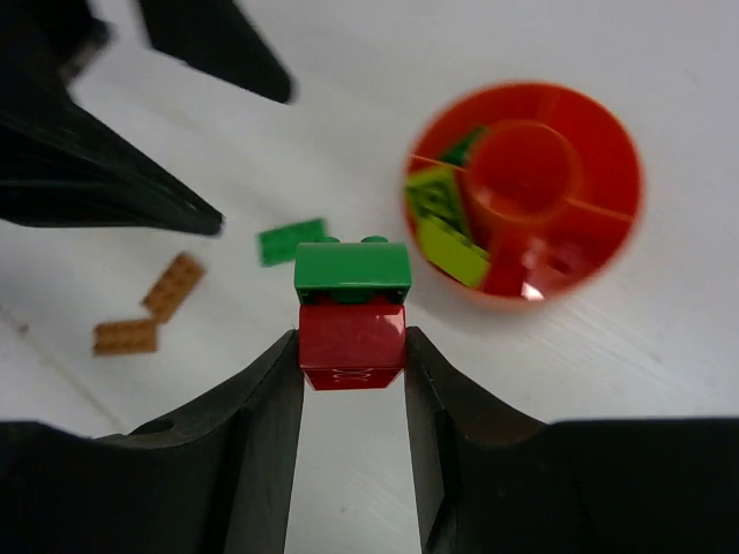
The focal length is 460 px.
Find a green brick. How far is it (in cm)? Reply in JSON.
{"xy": [278, 242], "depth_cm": 41.2}
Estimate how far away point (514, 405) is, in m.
0.351
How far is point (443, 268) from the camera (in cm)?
28.3
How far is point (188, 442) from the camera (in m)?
0.063
